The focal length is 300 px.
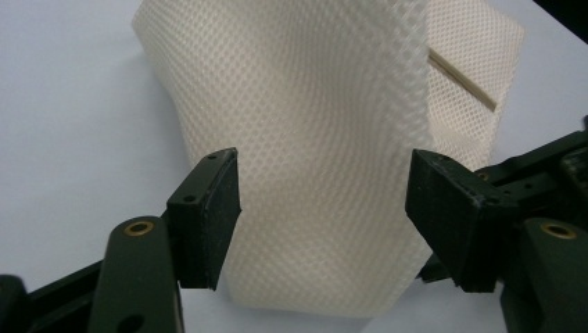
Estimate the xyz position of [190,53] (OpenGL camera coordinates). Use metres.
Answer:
(-0.057, 0.062, -0.164)

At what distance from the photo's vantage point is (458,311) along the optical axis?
0.651 feet

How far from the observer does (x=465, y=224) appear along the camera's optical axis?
7.3 centimetres

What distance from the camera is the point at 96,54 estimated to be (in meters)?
0.220

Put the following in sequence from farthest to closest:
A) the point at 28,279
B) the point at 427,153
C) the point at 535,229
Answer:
the point at 28,279 → the point at 427,153 → the point at 535,229

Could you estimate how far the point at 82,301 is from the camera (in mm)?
61

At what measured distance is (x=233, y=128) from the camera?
158 millimetres

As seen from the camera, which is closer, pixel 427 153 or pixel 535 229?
pixel 535 229

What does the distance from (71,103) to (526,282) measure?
248 millimetres

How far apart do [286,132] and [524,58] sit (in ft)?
1.206

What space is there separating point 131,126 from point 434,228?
193 millimetres

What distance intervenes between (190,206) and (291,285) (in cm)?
10.2

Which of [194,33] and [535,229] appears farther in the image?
[194,33]

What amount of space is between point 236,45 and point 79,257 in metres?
0.141

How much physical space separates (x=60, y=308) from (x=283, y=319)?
13.2 cm

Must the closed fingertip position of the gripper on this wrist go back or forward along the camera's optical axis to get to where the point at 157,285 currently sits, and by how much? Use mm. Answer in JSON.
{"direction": "back", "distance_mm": 59}

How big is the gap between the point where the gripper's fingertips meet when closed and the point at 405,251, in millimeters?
56

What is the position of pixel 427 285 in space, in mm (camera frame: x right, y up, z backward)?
(90, -80, -202)

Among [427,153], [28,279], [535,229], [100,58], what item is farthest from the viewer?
[100,58]

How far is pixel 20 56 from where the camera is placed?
20.6 cm

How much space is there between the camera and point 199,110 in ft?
0.537

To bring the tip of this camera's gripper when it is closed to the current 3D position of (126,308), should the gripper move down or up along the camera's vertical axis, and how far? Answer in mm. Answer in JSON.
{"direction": "down", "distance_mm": 21}

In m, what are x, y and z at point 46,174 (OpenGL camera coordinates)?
(-0.145, -0.004, -0.175)

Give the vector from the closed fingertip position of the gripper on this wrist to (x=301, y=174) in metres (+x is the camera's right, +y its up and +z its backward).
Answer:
(-0.006, -0.002, -0.042)

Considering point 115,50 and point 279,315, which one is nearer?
point 279,315

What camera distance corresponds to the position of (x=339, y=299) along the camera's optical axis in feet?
0.510

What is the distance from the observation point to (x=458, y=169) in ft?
0.278
